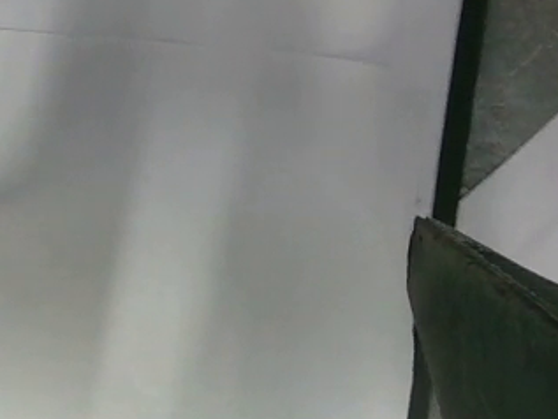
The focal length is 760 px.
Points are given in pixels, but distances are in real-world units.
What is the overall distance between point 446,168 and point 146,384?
0.267 feet

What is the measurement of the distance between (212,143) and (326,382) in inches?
2.39

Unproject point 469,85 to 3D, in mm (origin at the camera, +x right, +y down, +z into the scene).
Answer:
(38, -26, 160)

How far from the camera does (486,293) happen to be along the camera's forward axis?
4.56 inches

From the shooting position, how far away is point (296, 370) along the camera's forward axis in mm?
175

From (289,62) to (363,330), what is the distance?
0.202ft

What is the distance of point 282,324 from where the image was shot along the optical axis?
171 mm

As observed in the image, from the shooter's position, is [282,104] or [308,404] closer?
[282,104]

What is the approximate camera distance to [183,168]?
159mm

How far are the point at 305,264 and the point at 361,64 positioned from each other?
0.146ft

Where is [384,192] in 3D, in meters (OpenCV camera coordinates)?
(0.022, -0.004, 0.165)

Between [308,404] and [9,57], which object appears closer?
[9,57]

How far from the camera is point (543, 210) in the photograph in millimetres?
169

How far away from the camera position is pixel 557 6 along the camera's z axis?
0.157 m

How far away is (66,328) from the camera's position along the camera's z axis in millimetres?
167

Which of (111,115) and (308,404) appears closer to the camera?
(111,115)

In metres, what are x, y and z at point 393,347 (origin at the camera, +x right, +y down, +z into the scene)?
(0.025, 0.030, 0.175)

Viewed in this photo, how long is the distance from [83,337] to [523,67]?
4.33 inches

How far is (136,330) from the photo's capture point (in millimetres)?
169

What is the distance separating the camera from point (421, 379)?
0.178 m
